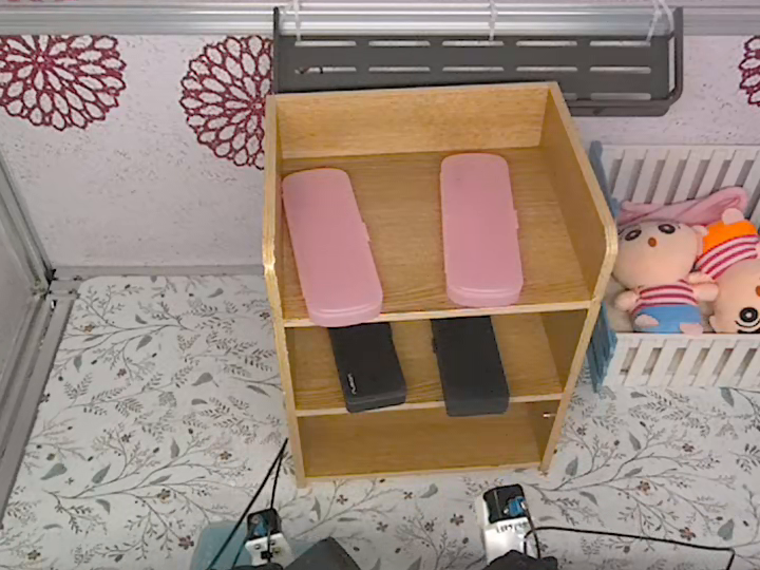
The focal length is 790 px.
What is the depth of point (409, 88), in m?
0.858
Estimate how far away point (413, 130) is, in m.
0.891
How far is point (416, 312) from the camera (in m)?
0.762
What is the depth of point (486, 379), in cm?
88.7
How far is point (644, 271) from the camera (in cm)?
105.9
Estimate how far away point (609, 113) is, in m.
0.962
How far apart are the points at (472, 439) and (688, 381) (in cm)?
32.7
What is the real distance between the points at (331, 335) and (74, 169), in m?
0.507
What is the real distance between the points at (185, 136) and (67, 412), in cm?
41.6
